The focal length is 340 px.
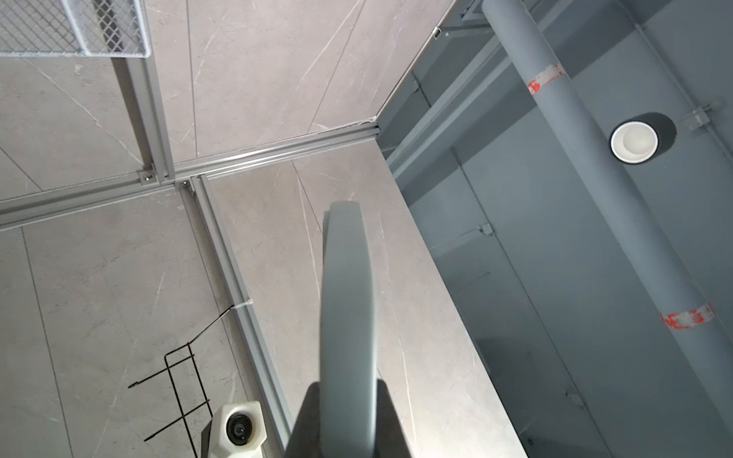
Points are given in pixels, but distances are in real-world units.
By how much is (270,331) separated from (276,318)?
0.025 meters

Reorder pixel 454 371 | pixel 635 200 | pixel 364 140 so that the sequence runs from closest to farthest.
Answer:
pixel 454 371 < pixel 364 140 < pixel 635 200

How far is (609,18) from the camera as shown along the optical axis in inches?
80.53

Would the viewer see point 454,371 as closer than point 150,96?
No

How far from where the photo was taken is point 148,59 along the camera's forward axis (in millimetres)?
387

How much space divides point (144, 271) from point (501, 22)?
6.147 ft

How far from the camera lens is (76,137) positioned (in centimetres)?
47.9

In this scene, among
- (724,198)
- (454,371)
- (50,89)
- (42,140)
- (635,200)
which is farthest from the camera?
(724,198)

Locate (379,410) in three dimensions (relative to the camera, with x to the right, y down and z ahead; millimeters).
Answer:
(3, 39, 81)

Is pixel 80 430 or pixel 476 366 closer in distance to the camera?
pixel 80 430

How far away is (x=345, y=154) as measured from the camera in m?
0.867

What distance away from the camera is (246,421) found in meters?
0.258

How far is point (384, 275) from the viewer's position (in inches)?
31.48

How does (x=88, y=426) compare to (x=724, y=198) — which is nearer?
(x=88, y=426)

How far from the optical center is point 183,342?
1.977 feet

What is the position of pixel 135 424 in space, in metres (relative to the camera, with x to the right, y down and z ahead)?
(-0.373, 0.293, 0.543)

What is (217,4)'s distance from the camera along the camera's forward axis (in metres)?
0.395

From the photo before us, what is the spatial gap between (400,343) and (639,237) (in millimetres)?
1337

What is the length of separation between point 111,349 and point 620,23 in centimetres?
274.2

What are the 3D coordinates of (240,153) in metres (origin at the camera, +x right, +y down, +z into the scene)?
(-0.278, -0.157, 0.725)

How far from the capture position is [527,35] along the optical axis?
65.30 inches

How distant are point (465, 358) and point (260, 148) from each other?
0.651m

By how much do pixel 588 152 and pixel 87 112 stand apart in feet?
5.879
